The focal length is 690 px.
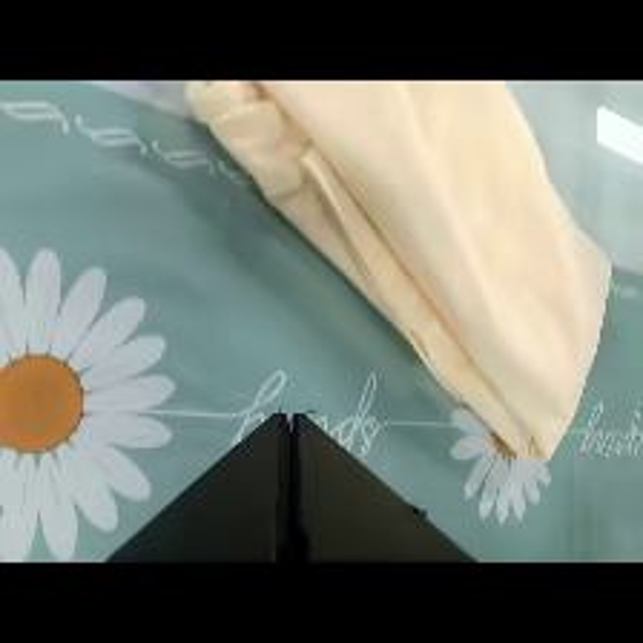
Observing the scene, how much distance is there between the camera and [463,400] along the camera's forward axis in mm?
425

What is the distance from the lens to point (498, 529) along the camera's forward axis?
45.1 cm

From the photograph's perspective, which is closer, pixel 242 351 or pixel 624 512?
pixel 242 351

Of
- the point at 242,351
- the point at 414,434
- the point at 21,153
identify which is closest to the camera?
the point at 21,153

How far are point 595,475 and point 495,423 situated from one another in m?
0.153

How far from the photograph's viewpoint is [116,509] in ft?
0.945

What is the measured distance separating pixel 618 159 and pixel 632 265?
0.089m

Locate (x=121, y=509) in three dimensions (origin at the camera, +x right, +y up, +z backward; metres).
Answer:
(-0.075, -0.074, -0.290)

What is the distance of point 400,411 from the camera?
39.8 cm

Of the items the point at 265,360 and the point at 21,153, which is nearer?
the point at 21,153

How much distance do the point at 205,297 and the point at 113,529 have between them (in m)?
0.109

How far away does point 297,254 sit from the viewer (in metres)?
0.354

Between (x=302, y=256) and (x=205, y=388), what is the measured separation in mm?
88

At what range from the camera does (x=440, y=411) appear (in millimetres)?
420

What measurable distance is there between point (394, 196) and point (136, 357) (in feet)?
0.506

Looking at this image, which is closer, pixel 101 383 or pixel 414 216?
pixel 101 383

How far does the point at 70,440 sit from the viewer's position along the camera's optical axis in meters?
0.277

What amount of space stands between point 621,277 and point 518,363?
22.0 centimetres

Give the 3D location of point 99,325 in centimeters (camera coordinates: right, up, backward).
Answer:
(-8.3, 0.3, -28.6)

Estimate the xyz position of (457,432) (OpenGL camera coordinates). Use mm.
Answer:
(99, -62, -429)

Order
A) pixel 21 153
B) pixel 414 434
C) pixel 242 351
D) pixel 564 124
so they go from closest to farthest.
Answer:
pixel 21 153, pixel 242 351, pixel 414 434, pixel 564 124

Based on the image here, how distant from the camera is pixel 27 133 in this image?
27.0 cm

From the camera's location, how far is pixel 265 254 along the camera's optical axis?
0.342 metres
